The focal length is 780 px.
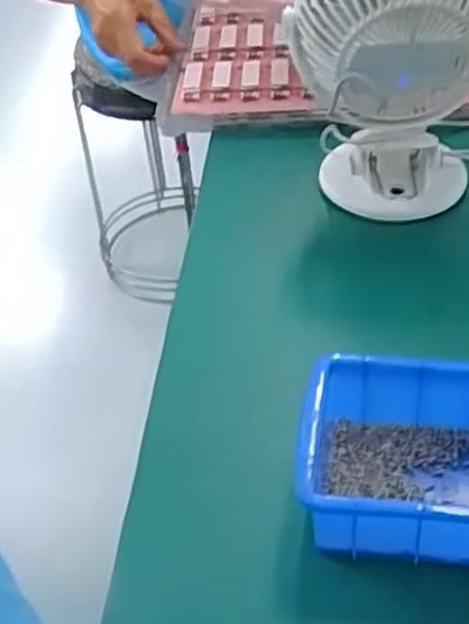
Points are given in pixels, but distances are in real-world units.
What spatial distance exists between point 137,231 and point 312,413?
1.716m

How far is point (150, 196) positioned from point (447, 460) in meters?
1.606

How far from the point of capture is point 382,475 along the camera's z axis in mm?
418

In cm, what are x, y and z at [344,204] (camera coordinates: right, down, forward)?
(8.7, -8.6, 61.3)

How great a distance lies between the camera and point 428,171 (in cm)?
60.9

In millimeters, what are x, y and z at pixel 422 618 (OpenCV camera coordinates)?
(92, 149, 375)

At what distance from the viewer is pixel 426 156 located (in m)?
0.605

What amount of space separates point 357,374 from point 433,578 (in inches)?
4.34

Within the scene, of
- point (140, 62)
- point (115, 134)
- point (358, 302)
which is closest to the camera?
point (358, 302)

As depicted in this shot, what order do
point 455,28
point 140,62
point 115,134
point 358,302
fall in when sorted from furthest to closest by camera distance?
point 115,134 → point 140,62 → point 358,302 → point 455,28

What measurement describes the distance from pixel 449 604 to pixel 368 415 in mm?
108

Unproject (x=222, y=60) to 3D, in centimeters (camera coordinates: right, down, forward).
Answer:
(-1.2, -25.2, 77.8)

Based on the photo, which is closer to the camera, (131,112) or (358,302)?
(358,302)

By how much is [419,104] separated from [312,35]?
0.312 ft

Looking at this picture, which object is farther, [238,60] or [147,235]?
[147,235]

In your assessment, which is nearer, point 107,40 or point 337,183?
point 337,183

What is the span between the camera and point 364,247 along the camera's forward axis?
583 millimetres

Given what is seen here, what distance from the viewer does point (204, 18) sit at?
81.6 cm

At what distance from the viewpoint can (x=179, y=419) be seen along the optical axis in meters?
0.710

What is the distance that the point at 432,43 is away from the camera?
512 millimetres

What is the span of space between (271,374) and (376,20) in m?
0.296

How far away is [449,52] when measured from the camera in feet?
1.691

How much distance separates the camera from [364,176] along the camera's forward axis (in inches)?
23.61
